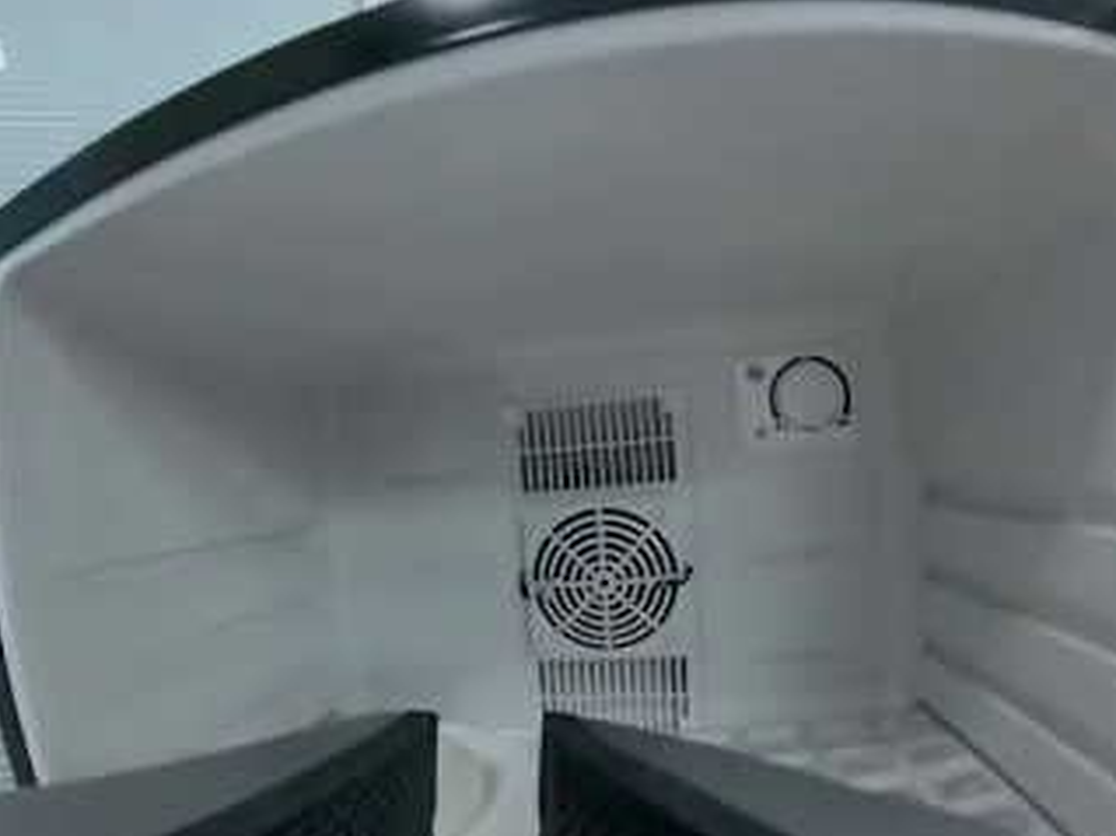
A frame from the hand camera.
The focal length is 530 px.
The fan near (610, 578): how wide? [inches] 3.3
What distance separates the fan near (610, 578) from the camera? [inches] 11.2
